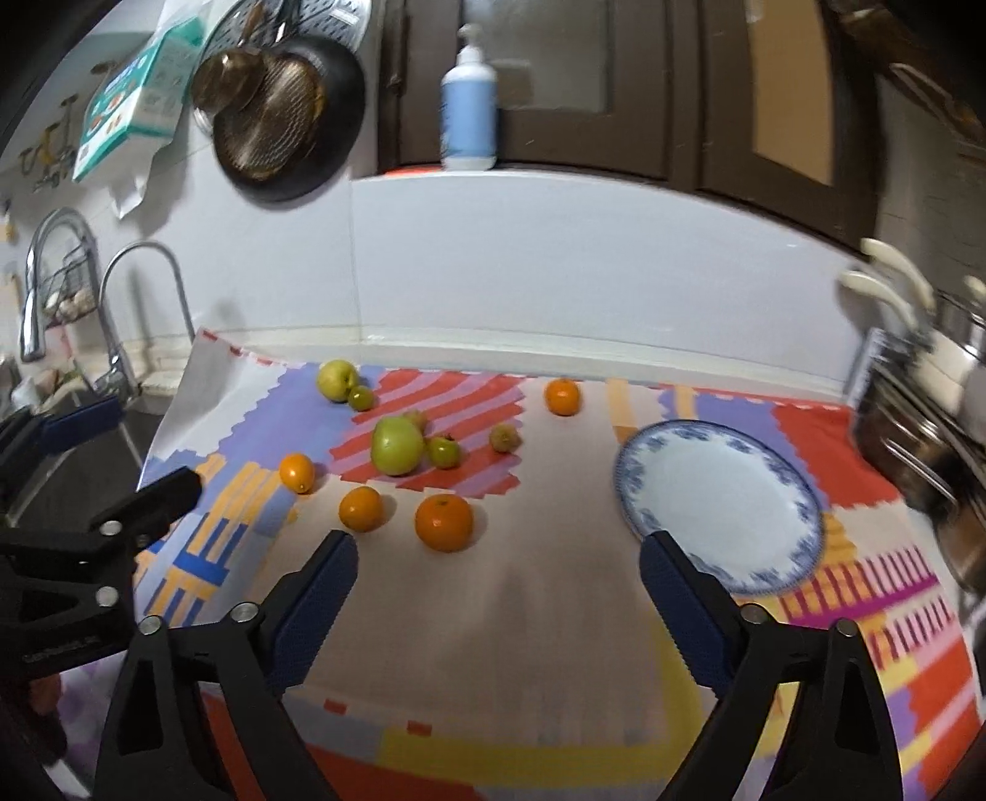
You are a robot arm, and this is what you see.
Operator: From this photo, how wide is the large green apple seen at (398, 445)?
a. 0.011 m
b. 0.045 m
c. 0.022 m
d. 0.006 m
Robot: b.
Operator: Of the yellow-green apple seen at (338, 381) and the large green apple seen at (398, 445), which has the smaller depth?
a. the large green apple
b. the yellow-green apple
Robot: a.
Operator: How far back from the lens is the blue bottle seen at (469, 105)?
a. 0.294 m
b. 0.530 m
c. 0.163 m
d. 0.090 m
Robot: a.
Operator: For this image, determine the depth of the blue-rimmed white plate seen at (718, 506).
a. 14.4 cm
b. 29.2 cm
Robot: b.
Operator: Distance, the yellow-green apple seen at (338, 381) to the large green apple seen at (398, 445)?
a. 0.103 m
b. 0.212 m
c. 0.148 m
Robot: c.
